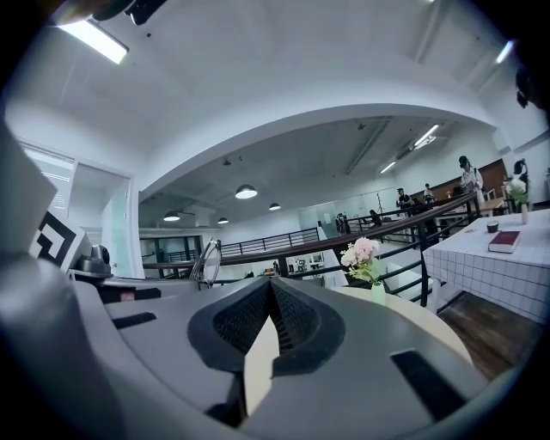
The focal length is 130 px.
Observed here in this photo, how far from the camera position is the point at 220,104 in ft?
4.067

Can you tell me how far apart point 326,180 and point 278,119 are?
4702 millimetres

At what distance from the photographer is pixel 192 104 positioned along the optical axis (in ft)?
4.256

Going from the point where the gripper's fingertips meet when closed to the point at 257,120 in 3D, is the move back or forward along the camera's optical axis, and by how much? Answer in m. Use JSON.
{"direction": "forward", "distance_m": 1.004}

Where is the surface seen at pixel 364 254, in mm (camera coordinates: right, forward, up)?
(319, 380, -136)

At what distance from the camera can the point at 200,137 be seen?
1.276 m

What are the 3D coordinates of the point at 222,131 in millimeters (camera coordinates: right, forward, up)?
(-527, 1202, 888)

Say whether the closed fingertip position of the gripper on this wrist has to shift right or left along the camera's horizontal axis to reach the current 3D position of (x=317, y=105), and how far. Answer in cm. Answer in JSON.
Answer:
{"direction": "right", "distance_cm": 44.5}

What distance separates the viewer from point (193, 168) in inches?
58.37

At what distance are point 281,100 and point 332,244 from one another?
1.436 meters

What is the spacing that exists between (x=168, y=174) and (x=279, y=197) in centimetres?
443.6

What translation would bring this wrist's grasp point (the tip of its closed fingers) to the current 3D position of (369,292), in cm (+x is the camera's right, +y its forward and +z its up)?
(46.6, 36.7, -31.2)

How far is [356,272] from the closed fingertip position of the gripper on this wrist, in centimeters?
43.8

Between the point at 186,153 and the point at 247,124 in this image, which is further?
the point at 186,153

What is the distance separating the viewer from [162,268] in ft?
4.571

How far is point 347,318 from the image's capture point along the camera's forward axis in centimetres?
4.8

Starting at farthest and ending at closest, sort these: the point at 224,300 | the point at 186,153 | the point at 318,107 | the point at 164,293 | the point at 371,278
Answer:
the point at 186,153
the point at 318,107
the point at 371,278
the point at 164,293
the point at 224,300

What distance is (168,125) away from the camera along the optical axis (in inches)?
55.07

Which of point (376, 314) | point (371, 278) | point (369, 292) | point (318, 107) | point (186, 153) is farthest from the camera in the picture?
point (186, 153)

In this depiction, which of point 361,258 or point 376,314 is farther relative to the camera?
point 361,258

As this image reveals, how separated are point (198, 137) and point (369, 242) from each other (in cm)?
182.2

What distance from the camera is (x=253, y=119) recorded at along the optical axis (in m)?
1.121

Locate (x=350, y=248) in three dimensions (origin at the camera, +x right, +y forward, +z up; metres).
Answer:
(0.283, 0.419, -0.121)

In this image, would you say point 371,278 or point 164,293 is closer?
point 164,293

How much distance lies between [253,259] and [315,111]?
4.781 ft

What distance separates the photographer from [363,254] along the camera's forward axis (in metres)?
0.381

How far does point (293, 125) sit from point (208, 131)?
0.949 metres
